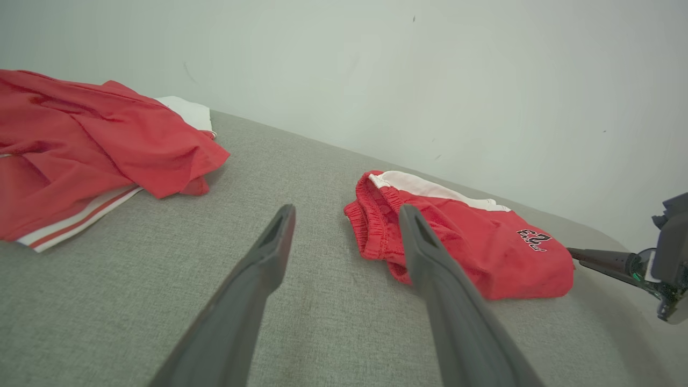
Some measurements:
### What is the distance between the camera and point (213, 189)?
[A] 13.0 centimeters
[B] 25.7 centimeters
B

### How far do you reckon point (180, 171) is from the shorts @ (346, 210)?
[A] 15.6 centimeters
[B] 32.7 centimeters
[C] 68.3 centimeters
A

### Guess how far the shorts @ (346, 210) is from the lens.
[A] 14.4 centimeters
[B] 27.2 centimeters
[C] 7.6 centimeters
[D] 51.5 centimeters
B

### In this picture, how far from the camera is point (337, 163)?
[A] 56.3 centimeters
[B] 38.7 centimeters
B

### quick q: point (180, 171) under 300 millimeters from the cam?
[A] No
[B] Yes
B

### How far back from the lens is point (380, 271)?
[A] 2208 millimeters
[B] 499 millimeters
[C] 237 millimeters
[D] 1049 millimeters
C

